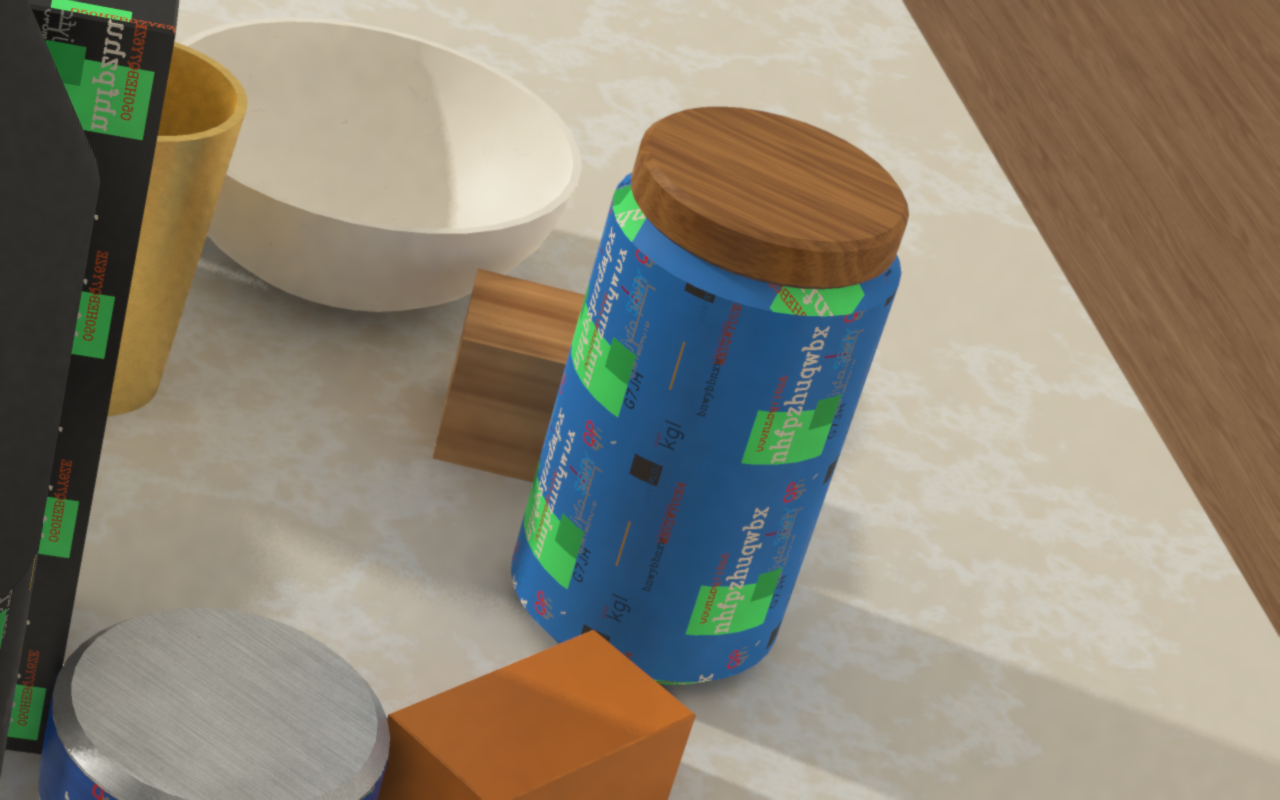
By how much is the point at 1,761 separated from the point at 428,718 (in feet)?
0.572

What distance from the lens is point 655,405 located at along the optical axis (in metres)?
0.756

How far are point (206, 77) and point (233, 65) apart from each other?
138mm

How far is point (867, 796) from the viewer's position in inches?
31.06

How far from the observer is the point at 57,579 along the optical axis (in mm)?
687

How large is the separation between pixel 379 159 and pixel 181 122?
0.522 ft

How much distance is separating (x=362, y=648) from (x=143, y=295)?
0.420 ft

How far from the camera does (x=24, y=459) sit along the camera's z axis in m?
0.505

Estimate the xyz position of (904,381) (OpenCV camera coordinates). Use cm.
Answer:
(9.4, -0.7, 99.2)

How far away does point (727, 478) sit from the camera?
30.04 inches

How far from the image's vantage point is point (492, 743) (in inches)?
28.23

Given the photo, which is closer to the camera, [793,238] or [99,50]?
[99,50]

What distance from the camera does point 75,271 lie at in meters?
0.494

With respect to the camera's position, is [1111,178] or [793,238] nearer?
[793,238]

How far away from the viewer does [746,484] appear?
765mm

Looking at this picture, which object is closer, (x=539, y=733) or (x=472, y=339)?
(x=539, y=733)

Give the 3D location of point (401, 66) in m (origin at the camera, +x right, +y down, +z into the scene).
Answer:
(-0.086, -0.120, 1.001)
